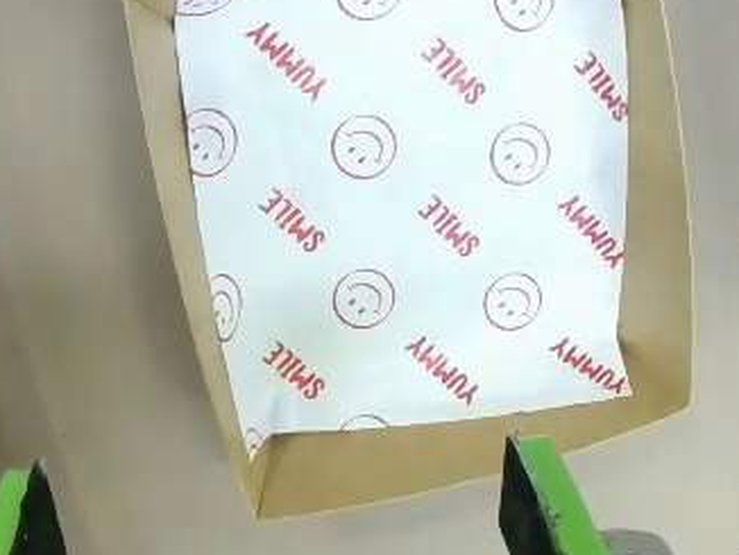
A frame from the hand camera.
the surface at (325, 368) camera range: 9.4 in
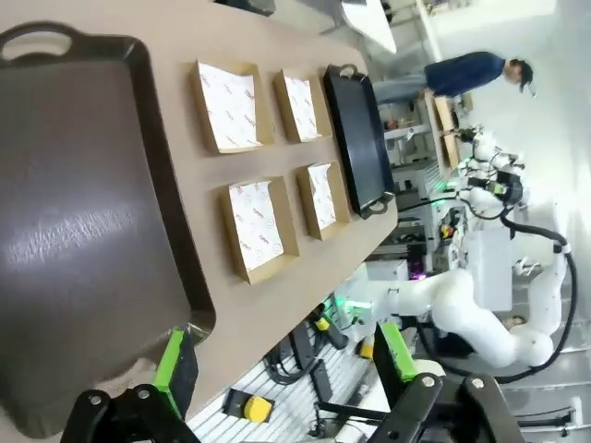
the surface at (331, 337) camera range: 35.8 in
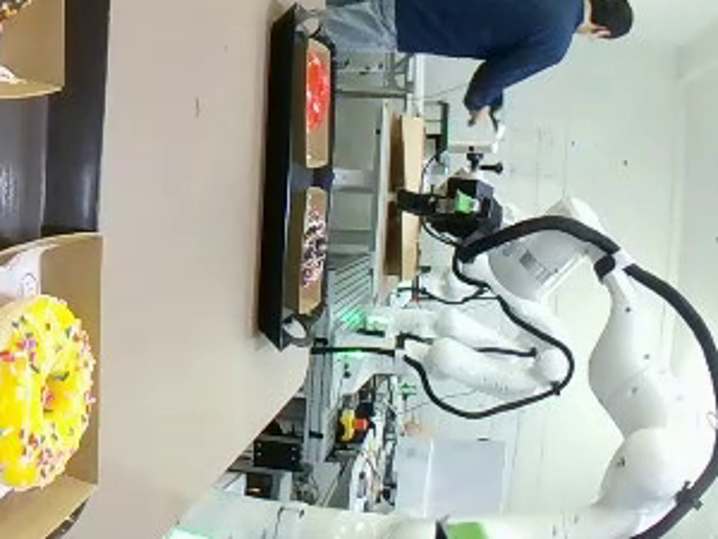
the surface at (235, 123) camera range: 31.3 in
